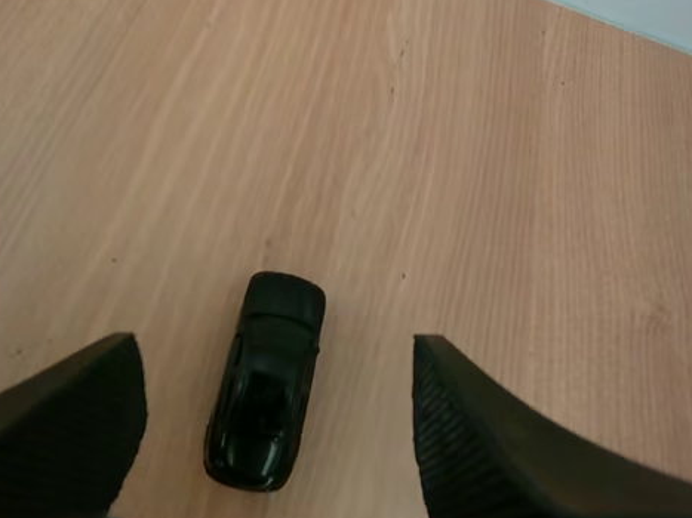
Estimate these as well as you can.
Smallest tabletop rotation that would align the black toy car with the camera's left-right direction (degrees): 79
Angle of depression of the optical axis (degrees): 65
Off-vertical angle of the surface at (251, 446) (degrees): 84
